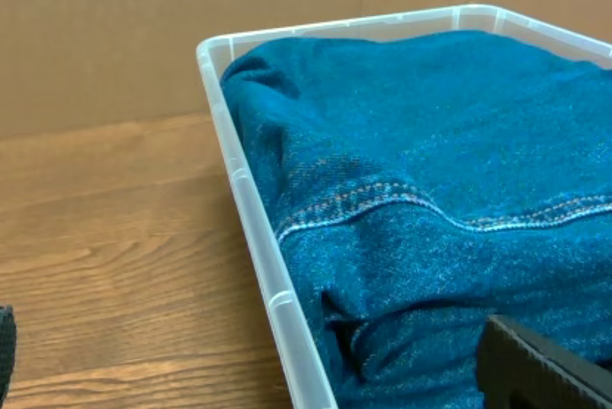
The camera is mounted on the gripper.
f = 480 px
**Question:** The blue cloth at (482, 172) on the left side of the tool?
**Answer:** no

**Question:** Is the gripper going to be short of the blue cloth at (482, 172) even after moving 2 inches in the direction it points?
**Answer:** yes

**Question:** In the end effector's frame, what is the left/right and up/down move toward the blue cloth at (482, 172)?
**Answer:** right: 4.5 inches, down: 1.2 inches

